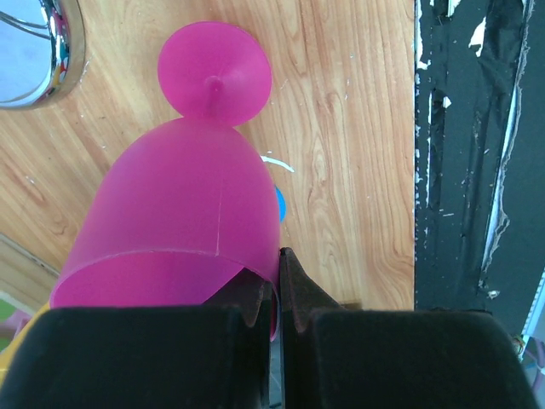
Quick one: depth of the surface at (154, 279)?
a: 7 centimetres
b: 4 centimetres
c: 15 centimetres
d: 30 centimetres
c: 15 centimetres
Check: the surface at (383, 266) nearer than 40 centimetres to camera?
a: Yes
b: No
a: Yes
how far between the surface at (72, 165) and the surface at (383, 266)
a: 48 centimetres
b: 32 centimetres
c: 72 centimetres
d: 110 centimetres
b: 32 centimetres
Find which of the surface at (354, 293) and the surface at (72, 165) lies farther from the camera.
a: the surface at (72, 165)
b: the surface at (354, 293)
b: the surface at (354, 293)
